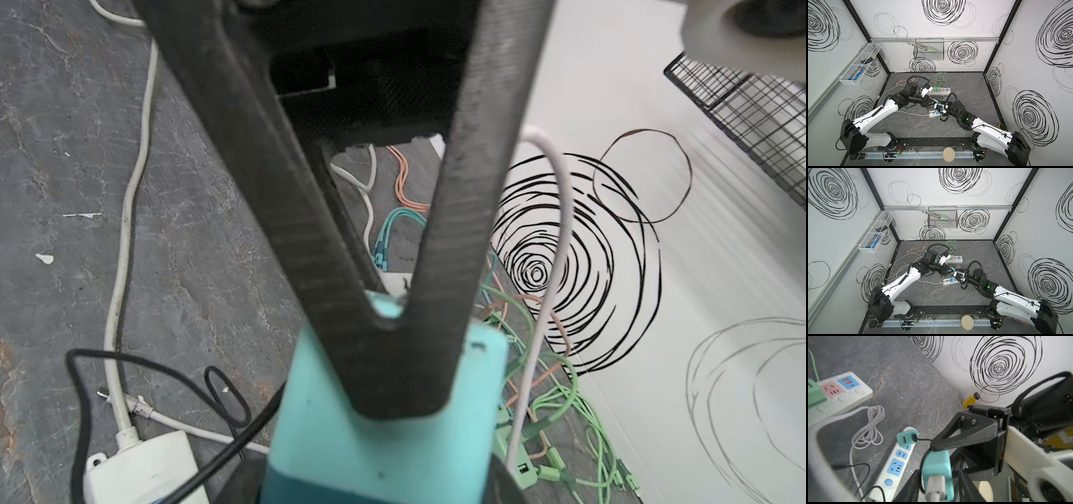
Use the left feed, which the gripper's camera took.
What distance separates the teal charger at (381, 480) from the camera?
~77 millimeters
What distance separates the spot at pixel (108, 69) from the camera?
~401 millimeters
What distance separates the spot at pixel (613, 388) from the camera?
~618 millimeters
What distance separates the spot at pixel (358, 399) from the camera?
~70 millimeters
